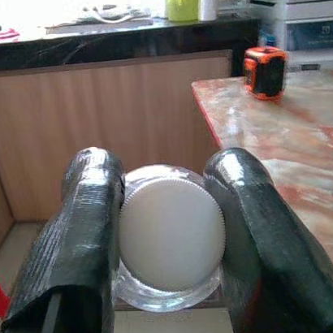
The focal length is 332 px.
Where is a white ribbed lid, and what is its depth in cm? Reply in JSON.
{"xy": [171, 235], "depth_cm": 8.0}
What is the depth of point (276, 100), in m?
0.65
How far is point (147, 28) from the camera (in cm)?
107.8
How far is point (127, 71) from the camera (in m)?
1.14
